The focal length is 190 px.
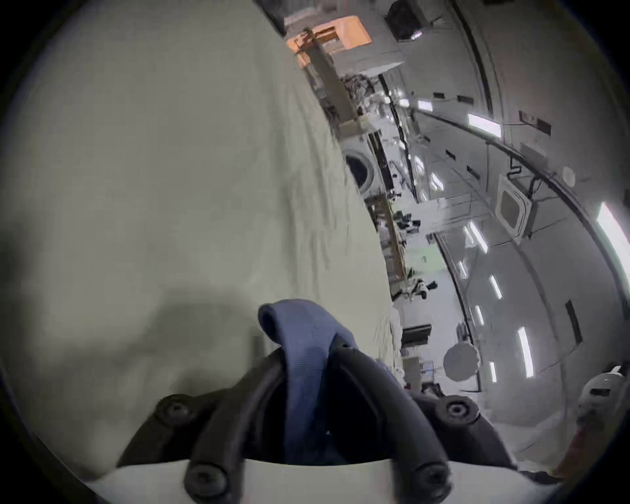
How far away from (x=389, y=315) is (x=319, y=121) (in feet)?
3.27

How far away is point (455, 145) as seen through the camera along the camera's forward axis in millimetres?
6058

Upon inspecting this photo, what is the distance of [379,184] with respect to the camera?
1580 mm

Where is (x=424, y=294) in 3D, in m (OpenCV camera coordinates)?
(2.591, 0.988, 3.878)

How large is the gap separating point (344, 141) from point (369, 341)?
1.44 m

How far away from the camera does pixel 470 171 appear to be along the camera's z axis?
6001 mm

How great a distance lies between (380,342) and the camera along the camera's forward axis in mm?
642

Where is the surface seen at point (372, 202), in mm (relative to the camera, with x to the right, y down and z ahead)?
(585, -512, 1808)

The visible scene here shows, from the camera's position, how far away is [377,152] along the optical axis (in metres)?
1.36

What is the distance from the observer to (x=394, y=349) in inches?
36.23

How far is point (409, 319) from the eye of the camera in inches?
192.25

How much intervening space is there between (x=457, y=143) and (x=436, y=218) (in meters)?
3.98

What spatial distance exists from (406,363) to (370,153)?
3.79m

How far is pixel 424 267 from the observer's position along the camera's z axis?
5.01 meters

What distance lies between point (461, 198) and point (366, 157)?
6967 mm

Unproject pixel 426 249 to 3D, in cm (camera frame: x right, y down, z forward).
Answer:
(363.6, -10.7, 543.8)

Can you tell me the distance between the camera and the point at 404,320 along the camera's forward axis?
4.80 m
